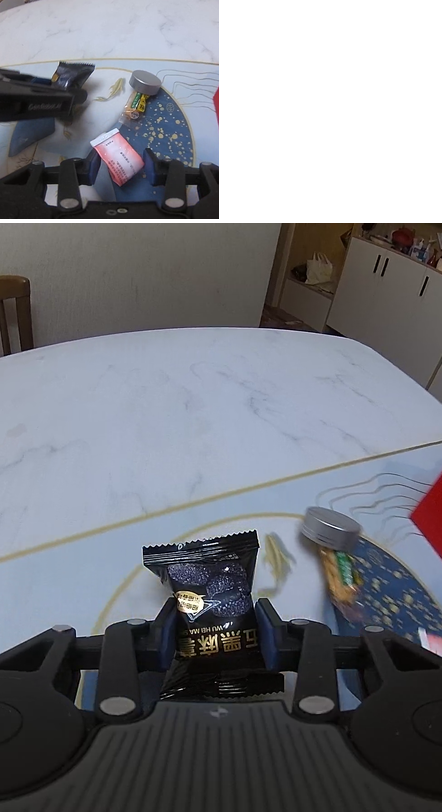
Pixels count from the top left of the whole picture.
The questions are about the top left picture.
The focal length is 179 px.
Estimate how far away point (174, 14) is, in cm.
34.3
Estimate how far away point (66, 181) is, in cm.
7.2
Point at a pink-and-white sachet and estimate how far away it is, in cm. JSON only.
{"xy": [119, 159], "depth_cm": 13.1}
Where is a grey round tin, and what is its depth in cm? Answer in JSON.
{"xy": [145, 83], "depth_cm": 21.6}
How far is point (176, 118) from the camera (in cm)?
22.1
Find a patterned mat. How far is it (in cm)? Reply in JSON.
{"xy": [164, 123], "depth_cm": 21.8}
